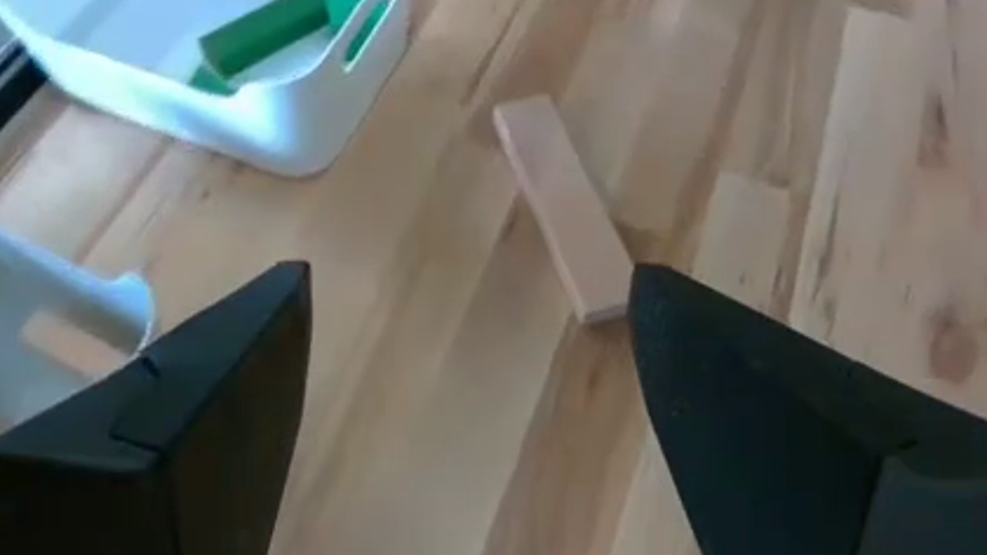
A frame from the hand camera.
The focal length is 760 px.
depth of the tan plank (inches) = 14.0
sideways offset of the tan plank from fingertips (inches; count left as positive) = -2.3
